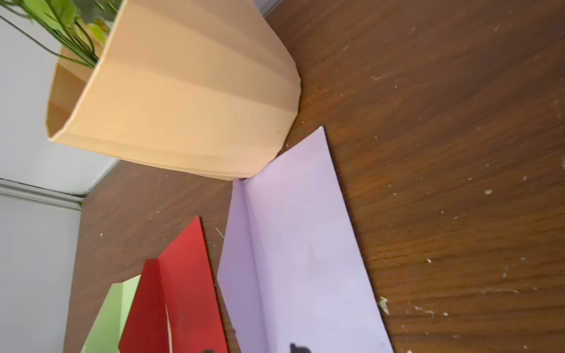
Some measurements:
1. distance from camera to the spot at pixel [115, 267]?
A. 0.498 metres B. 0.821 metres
A. 0.498 metres
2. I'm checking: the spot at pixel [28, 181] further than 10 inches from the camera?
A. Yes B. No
A. Yes
